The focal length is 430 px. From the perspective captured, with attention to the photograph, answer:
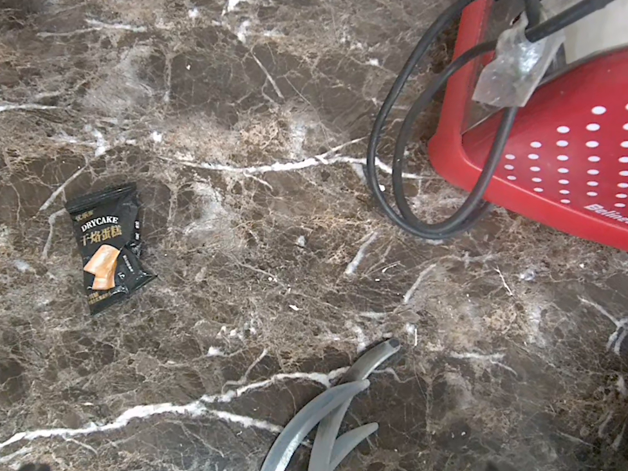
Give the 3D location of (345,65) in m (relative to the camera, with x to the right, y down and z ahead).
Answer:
(0.025, -0.139, 0.386)

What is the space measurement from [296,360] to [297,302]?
0.137ft

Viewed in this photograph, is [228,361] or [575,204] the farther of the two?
[575,204]

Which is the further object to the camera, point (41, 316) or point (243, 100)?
point (243, 100)

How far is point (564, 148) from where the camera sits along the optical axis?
0.987 feet

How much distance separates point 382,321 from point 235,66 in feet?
0.761

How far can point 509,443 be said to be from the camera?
1.215 feet

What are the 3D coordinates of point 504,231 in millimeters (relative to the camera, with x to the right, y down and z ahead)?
(164, -3, 400)

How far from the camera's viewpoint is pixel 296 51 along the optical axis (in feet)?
1.235

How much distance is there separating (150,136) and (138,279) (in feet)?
0.362

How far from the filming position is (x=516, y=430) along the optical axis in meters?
0.374

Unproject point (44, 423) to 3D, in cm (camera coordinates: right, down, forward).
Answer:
(-19.0, 12.4, 28.3)

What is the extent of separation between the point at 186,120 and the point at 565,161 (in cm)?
27.5

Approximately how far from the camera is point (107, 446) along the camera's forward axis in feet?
0.954

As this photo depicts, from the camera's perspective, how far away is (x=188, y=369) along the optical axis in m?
0.313

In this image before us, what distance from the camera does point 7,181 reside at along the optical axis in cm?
30.0

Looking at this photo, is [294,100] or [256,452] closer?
[256,452]

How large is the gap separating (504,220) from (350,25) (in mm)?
211

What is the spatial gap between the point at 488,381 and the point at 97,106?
379 millimetres

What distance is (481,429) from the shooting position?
0.366 m

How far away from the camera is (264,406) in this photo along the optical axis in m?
0.324
